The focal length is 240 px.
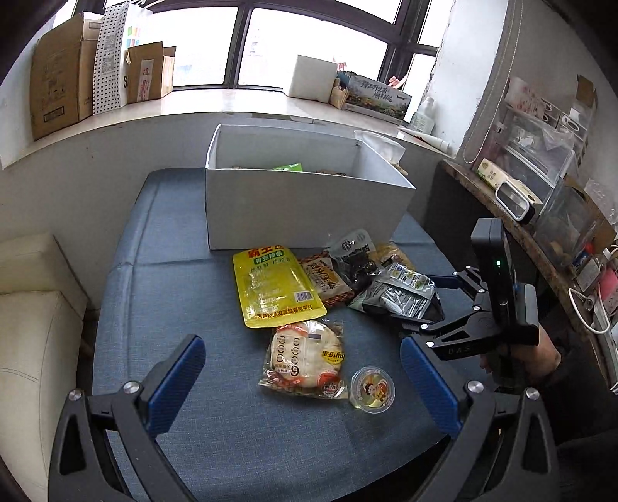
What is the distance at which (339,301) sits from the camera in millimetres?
288

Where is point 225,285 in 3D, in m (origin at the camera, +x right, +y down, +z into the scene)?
(-0.095, 0.021, 0.274)

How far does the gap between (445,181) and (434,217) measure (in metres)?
0.180

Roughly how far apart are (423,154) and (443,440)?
2.426 feet

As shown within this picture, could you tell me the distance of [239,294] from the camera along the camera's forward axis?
0.254 meters

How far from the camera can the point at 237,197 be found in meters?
0.257

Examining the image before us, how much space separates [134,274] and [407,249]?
441mm

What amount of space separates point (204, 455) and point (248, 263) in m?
0.221

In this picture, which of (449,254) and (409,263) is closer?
(409,263)

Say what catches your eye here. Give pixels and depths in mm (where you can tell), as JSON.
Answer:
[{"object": "round bread packet", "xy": [306, 357], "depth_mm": 216}, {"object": "small jelly cup", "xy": [373, 389], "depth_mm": 195}, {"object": "dark clear-wrapped snack", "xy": [355, 263]}, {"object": "yellow pouch", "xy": [275, 287], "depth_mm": 262}, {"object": "green packet", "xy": [287, 167]}, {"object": "blue cushion", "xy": [153, 292], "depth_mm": 240}]

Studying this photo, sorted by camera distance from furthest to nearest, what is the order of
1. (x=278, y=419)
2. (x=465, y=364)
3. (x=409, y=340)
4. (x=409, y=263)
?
(x=409, y=263), (x=465, y=364), (x=278, y=419), (x=409, y=340)

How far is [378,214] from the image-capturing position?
0.331 meters

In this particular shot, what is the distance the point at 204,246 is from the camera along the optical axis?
1.011 ft

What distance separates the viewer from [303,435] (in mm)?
179

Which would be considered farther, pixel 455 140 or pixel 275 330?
pixel 455 140

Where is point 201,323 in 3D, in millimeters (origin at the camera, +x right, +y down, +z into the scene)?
(-111, 59, 234)

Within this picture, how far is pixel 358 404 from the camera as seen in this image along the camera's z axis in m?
0.183

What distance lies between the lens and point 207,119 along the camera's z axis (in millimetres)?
397
